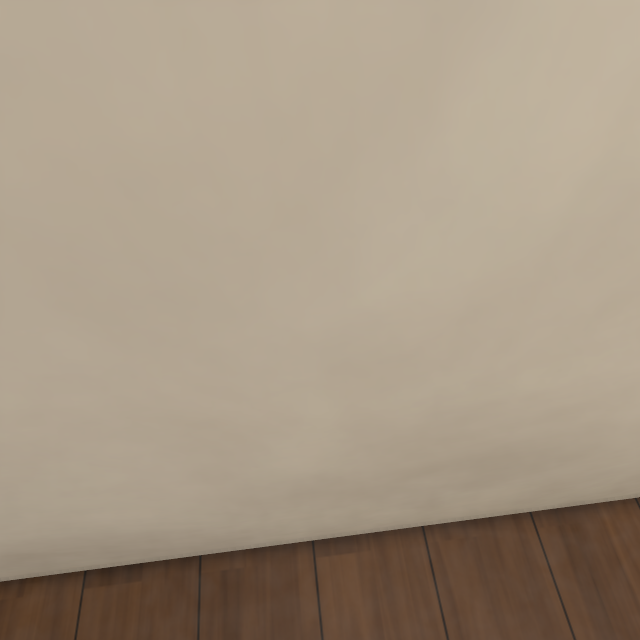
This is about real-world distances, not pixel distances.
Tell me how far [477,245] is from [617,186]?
0.209ft

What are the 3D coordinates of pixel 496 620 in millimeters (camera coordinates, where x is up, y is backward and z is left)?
(-588, -888, -345)

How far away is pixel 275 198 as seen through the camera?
0.187 m

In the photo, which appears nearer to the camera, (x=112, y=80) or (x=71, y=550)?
(x=112, y=80)

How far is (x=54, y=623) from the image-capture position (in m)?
0.902

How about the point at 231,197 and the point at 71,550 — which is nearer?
the point at 231,197

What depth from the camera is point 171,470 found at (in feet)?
1.530

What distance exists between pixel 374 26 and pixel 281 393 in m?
0.256

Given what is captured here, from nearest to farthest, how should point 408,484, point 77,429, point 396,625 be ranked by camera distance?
point 77,429 → point 408,484 → point 396,625

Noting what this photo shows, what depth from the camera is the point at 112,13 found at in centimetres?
12.6

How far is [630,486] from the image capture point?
87.3 cm

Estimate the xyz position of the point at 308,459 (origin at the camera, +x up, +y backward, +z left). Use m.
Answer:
(-0.151, -0.490, 0.012)

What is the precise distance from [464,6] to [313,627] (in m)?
1.027

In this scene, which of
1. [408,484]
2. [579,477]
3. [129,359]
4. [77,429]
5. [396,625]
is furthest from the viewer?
[396,625]

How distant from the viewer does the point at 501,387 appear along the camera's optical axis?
0.384 metres

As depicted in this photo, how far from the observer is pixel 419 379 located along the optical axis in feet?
1.154

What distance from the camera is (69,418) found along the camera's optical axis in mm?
337

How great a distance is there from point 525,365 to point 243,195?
0.269m

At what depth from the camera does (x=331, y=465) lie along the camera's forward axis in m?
0.519

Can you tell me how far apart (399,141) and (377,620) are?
3.215 ft

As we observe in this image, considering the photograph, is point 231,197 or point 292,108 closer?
point 292,108

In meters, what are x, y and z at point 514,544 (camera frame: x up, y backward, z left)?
(-0.475, -0.961, -0.412)

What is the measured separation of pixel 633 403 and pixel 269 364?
38.9 cm
